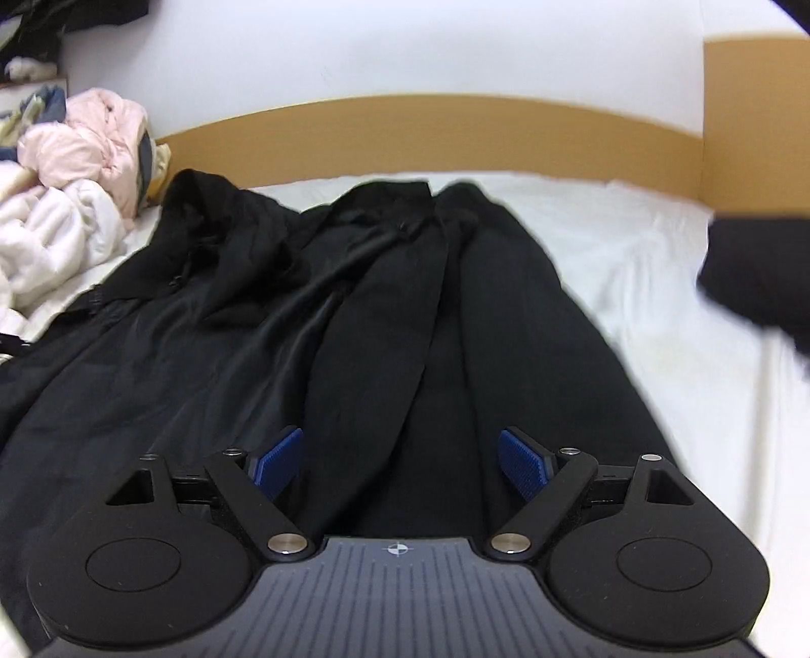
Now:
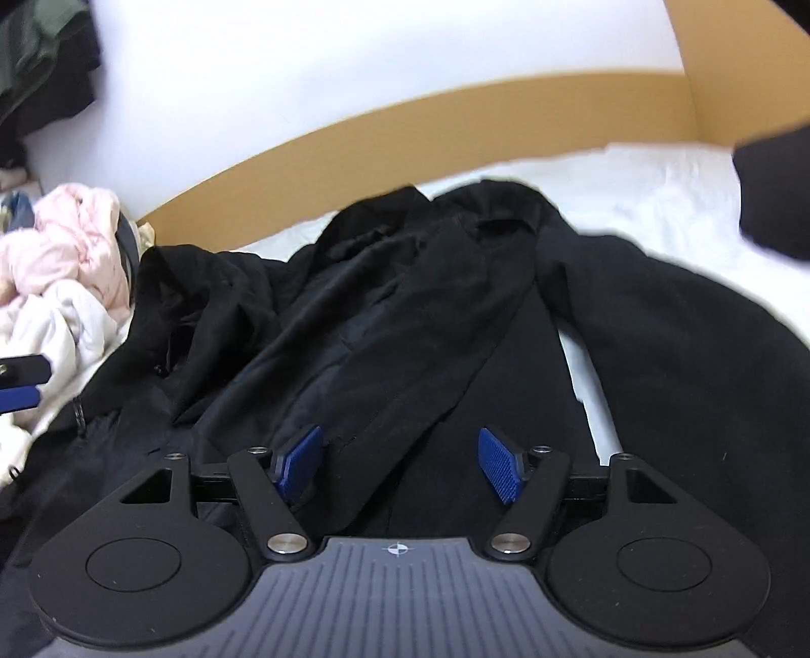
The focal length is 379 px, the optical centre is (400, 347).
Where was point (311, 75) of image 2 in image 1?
[359, 47]
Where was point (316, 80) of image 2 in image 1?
[362, 52]
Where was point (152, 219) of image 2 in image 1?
[171, 142]
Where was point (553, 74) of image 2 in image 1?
[579, 105]
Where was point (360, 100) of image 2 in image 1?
[398, 82]
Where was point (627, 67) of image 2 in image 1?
[651, 116]
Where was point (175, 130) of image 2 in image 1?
[217, 64]
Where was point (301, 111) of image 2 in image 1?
[341, 77]
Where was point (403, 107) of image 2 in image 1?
[435, 99]
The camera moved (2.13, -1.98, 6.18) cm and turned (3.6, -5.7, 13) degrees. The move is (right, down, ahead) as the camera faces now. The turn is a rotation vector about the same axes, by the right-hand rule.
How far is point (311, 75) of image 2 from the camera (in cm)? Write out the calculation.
Same point in image 1: (359, 47)
Lens distortion: too large to triangulate
Depth ≈ 66.5 cm
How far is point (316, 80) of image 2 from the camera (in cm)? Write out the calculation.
Same point in image 1: (362, 52)
Lens distortion: too large to triangulate
Depth ≈ 67.1 cm
